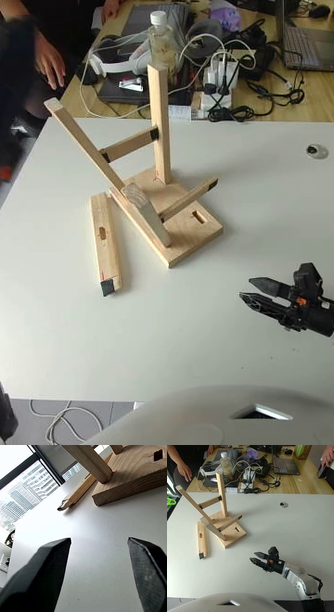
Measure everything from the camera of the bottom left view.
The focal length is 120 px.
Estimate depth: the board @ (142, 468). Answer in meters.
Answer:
Estimated at 0.176 m.
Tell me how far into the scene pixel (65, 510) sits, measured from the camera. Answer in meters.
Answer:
Around 0.323 m.
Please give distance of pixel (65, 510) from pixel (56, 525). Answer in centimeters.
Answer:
They're about 5.6 cm apart.
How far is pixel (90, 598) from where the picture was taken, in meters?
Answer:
It's about 0.116 m away.
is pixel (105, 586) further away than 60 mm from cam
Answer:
Yep.
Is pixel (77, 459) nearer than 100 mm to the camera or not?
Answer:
Nope.
